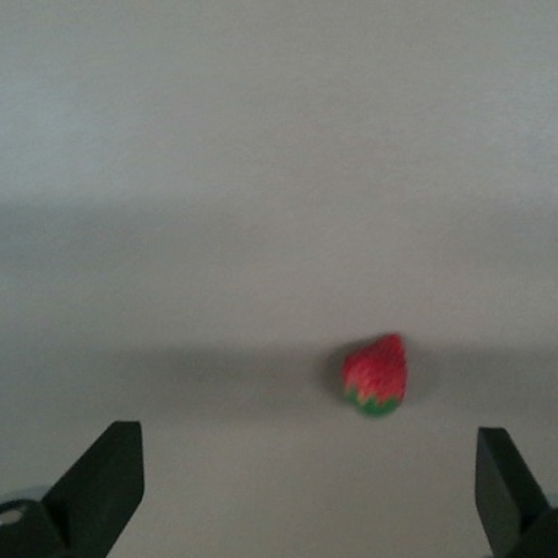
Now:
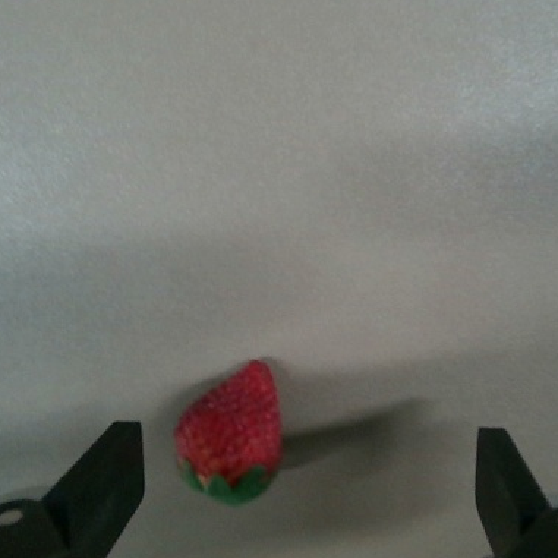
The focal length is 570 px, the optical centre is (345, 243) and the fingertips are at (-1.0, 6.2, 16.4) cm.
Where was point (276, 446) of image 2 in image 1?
[403, 387]
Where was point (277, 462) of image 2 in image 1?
[401, 398]
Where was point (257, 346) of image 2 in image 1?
[392, 324]
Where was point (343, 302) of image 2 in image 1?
[453, 305]
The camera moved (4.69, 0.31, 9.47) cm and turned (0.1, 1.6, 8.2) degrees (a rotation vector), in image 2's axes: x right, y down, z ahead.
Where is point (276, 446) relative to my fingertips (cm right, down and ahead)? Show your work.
Match in image 1: (403, 387)
Lens distortion: small
Corrected for the turn = (403, 387) rotated by (-0.1, -1.6, -8.2) degrees = (407, 379)
Shift in x = 407 - 276 = 131 px
Pixels from centre = 407 - 345 = 62 px
Depth = (focal length · move right - pixels from centre · move ahead) / shift = (570 · 4.69 - 62 · 9.47) / 131 = (2673.3 - 587.14) / 131 = 2086.16 / 131 = 15.9 cm
Right of the camera = (x - centre x) · depth / focal length = (276 - 345) · 15.9 / 570 = -1.9 cm
Down from the camera = (y - centre y) · depth / focal length = (446 - 243) · 15.9 / 570 = 5.7 cm
From the fingertips = (right, down, depth) - fingertips = (-1.9, 5.7, 15.9) - (-1.0, 6.2, 16.4) = (-0.9, -0.5, -0.5) cm
Between the fingers? yes
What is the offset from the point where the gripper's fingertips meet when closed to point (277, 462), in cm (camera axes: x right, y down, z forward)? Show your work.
Match in image 1: (401, 398)
Lens distortion: small
Corrected for the turn = (401, 398) rotated by (-0.1, -1.6, -8.2) degrees = (407, 390)
Shift in x = 407 - 277 = 130 px
Pixels from centre = 407 - 345 = 62 px
Depth = (focal length · move right - pixels from centre · move ahead) / shift = (570 · 4.69 - 62 · 9.47) / 130 = (2673.3 - 587.14) / 130 = 2086.16 / 130 = 16.0 cm
Right of the camera = (x - centre x) · depth / focal length = (277 - 345) · 16.0 / 570 = -1.9 cm
Down from the camera = (y - centre y) · depth / focal length = (462 - 243) · 16.0 / 570 = 6.1 cm
From the fingertips = (right, down, depth) - fingertips = (-1.9, 6.1, 16.0) - (-1.0, 6.2, 16.4) = (-0.9, -0.1, -0.4) cm
Between the fingers? yes
